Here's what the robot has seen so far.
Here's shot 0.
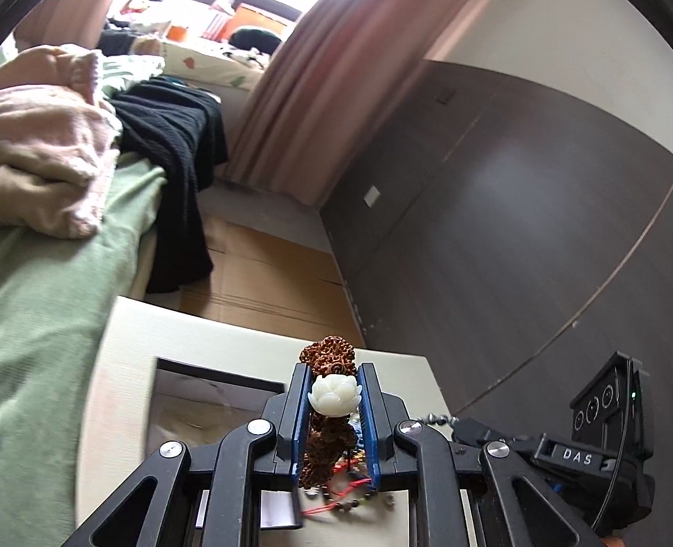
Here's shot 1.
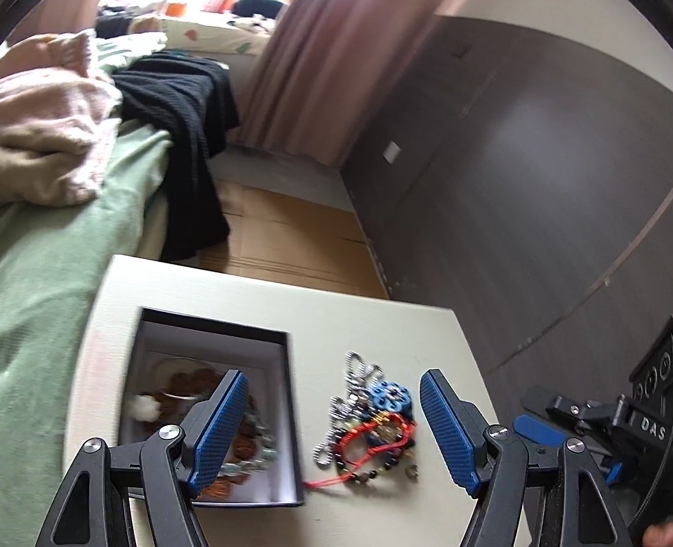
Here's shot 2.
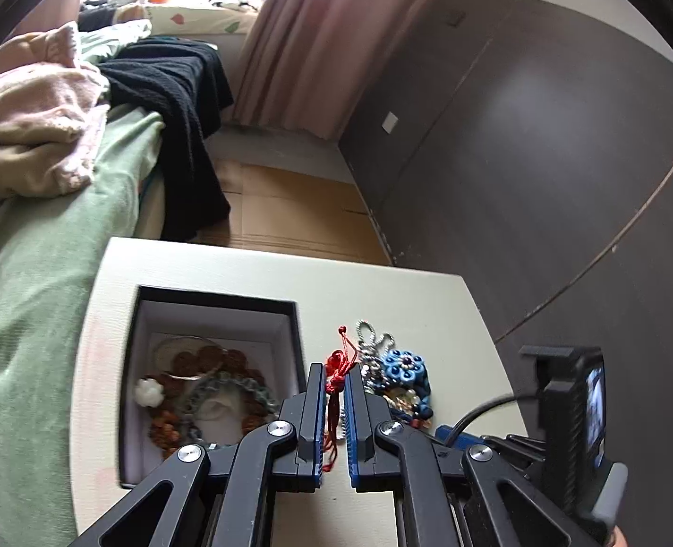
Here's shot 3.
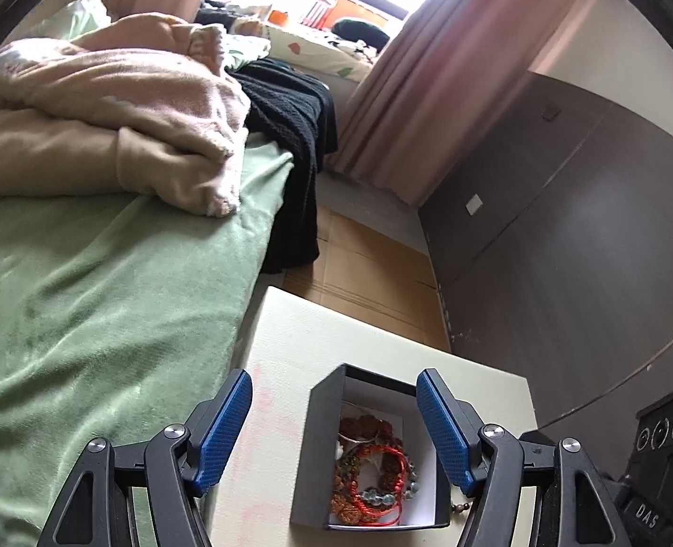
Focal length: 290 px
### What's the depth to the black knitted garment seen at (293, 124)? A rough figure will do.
Approx. 52 cm.

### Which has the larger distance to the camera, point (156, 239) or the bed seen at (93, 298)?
Point (156, 239).

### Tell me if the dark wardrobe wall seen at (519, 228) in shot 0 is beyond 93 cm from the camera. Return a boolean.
False

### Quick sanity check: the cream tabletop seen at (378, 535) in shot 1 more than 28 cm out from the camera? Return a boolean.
False

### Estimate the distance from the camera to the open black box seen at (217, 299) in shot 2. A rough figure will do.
Approx. 16 cm.

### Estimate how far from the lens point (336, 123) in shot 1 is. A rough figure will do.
Approx. 137 cm.

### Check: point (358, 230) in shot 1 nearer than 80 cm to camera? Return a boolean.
False

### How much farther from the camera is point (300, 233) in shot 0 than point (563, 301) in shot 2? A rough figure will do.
96 cm.

